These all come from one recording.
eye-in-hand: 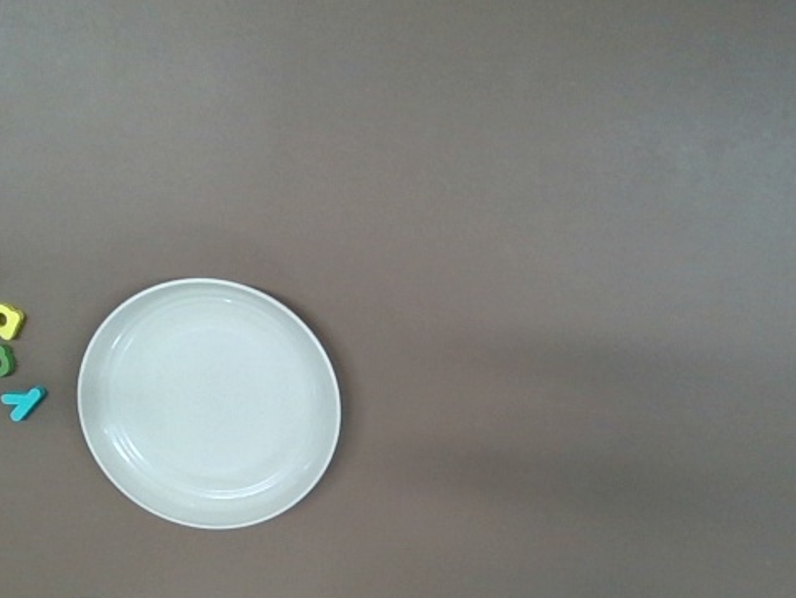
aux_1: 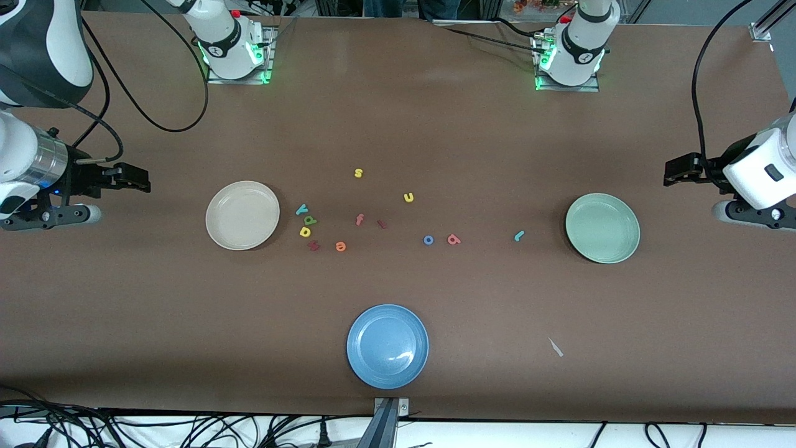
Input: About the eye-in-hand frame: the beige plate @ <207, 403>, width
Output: Approximately 0.204 meters
